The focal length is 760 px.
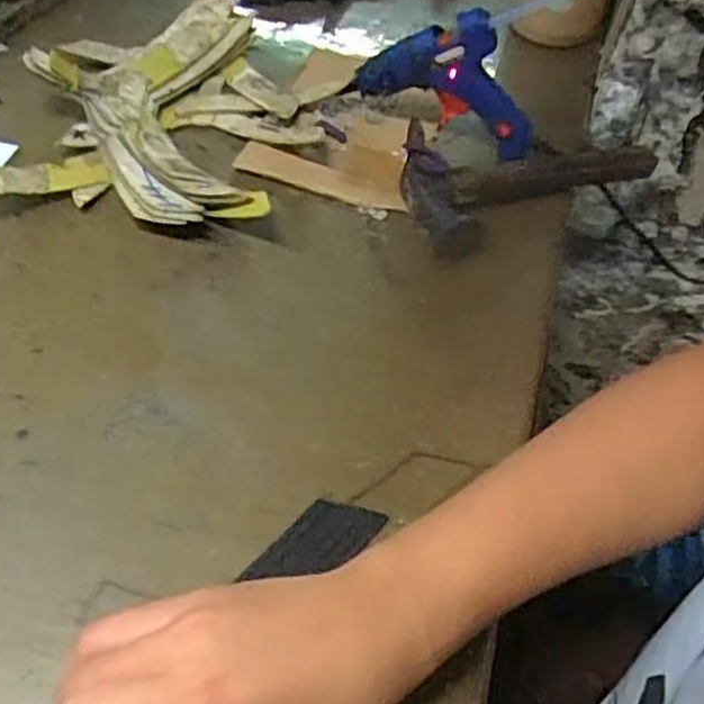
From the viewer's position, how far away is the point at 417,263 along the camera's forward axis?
0.478m

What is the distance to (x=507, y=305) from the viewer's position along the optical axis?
46.6 centimetres

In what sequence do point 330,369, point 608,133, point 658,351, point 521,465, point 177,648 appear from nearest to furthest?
point 177,648
point 521,465
point 330,369
point 608,133
point 658,351

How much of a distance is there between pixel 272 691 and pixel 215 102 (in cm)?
43.1

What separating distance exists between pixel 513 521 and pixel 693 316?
0.426 m

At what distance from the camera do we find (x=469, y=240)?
1.604 ft

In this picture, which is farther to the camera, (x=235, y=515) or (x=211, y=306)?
(x=211, y=306)

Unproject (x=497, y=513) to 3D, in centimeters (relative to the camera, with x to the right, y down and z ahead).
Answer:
(5.8, 6.5, 31.1)

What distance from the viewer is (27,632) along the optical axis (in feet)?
1.041

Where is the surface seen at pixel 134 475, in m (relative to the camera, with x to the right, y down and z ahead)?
(-0.104, 0.059, 0.366)

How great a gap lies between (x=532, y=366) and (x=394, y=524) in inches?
5.19

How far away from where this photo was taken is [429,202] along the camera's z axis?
0.491 m

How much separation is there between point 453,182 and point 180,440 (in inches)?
9.69

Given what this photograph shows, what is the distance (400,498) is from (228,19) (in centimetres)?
42.8

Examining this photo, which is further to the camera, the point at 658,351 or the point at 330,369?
the point at 658,351

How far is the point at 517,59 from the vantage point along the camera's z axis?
64.9 cm

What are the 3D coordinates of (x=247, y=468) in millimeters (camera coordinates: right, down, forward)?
(-51, 56, 373)

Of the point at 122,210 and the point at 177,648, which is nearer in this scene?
the point at 177,648

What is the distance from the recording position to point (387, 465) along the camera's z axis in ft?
1.261

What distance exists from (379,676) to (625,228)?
0.455m

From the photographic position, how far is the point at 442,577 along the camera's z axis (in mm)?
291

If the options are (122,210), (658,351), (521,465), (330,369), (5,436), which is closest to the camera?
(521,465)

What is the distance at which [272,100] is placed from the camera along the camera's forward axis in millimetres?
555
